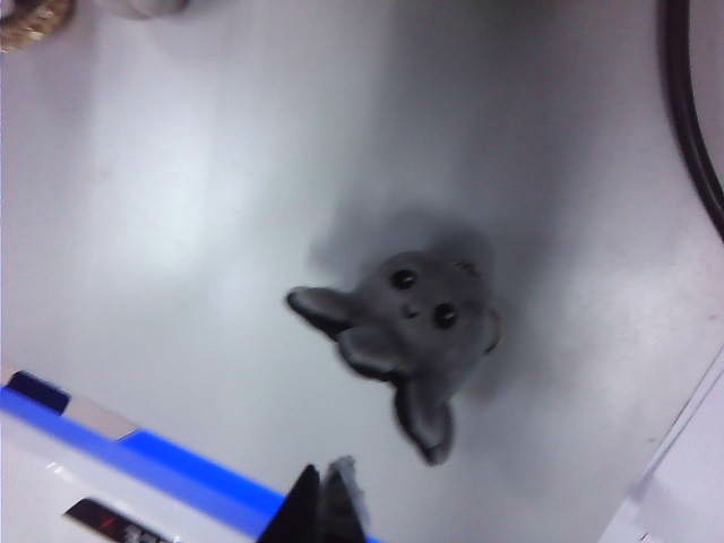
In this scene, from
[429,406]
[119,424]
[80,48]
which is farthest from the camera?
[119,424]

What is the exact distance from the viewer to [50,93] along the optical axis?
29.4 cm

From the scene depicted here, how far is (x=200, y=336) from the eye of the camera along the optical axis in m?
0.29

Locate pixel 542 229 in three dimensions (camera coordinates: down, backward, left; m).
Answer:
(-0.017, -0.210, -0.071)

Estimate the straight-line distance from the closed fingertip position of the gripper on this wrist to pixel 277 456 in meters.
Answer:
0.21

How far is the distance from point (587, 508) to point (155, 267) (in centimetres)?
25.0

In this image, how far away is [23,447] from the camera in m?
0.37

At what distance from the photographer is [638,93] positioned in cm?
18.8

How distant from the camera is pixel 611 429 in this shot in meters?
0.22

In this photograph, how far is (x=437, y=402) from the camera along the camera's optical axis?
0.18 metres

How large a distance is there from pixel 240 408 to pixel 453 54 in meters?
0.21

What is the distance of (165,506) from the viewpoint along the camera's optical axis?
0.33 m

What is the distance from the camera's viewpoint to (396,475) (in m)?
0.26

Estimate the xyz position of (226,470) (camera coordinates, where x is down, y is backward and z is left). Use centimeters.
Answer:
(11.9, -30.8, 8.4)

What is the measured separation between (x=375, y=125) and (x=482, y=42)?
0.179 ft

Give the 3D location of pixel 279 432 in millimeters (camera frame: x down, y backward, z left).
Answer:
(90, -284, 49)

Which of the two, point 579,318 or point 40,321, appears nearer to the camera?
point 579,318

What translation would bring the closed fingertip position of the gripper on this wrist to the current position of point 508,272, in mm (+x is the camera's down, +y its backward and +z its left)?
(-36, -123, -68)

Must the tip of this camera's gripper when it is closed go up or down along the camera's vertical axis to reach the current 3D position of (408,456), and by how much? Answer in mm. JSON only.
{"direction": "down", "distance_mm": 55}

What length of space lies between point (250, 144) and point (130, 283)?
0.388 feet

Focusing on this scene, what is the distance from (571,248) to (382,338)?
87 mm

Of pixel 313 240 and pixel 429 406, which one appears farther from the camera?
pixel 313 240

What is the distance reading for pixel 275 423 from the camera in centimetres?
28.4

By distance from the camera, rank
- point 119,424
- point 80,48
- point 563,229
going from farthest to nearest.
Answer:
point 119,424 > point 80,48 > point 563,229

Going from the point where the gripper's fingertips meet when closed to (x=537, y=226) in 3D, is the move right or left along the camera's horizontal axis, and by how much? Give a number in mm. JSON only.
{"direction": "right", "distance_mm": 78}

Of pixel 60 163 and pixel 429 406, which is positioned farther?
pixel 60 163

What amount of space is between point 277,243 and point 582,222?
0.14m
